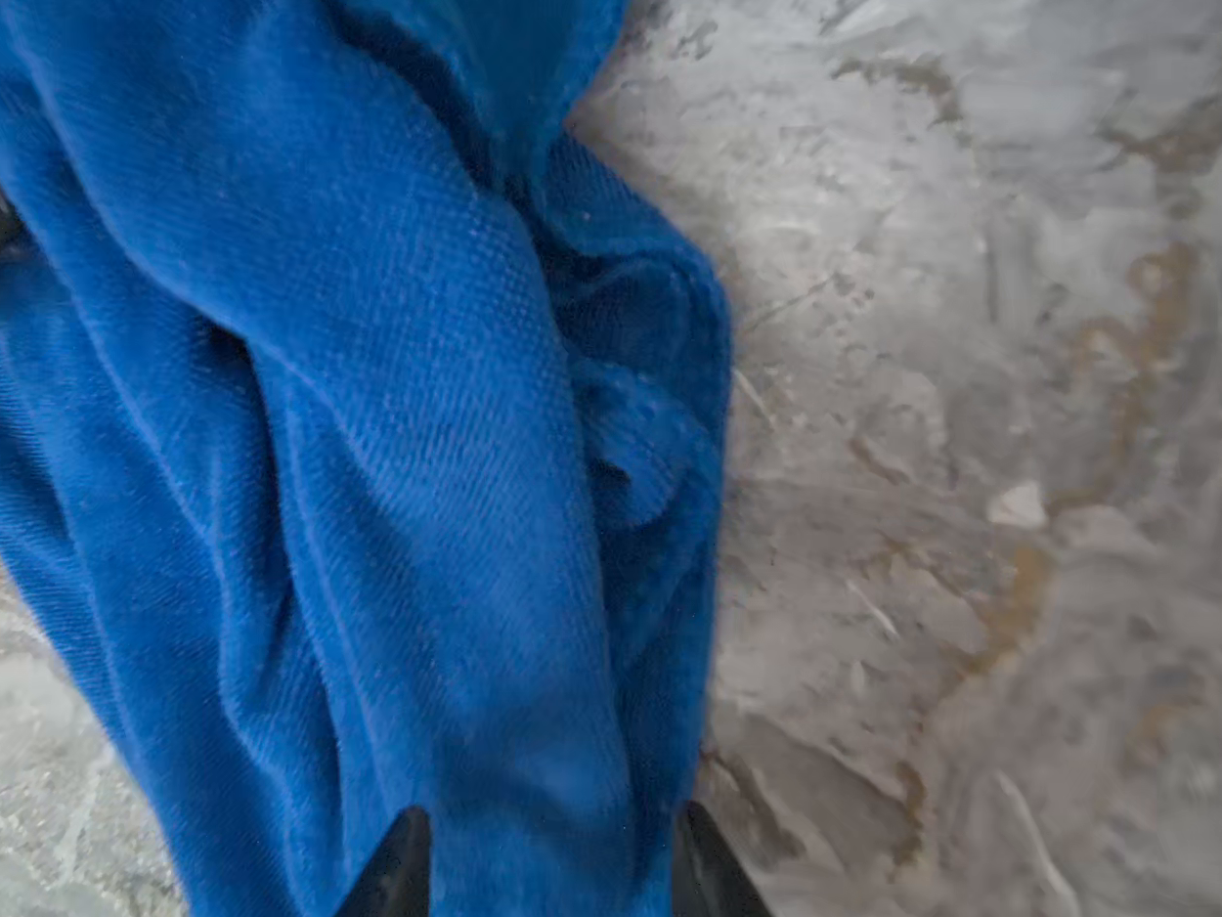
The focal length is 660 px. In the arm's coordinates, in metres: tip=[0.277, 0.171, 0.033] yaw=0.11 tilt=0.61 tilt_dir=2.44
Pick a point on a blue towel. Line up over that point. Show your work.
Blue towel: pixel (257, 452)
Spot straight below the gripper: (559, 823)
Error right in the image ≈ -0.055 m
Error up in the image ≈ 0.052 m
Image right, in the arm's axes = (cos(yaw), sin(yaw)) = (cos(0.11), sin(0.11)) = (0.994, 0.110)
Image up, in the arm's axes = (-sin(yaw), cos(yaw)) = (-0.110, 0.994)
Move = error right × image right + error up × image up = -0.055 × (0.994, 0.110) + 0.052 × (-0.110, 0.994) = (-0.060, 0.046) m
Target = tip + move = (0.277, 0.171) + (-0.060, 0.046) = (0.217, 0.217) m
Distance to move = √((-0.060)² + 0.046²) = 0.076 m
Already lined up (within 0.02 m)? 0.076 ≥ 0.02, so no
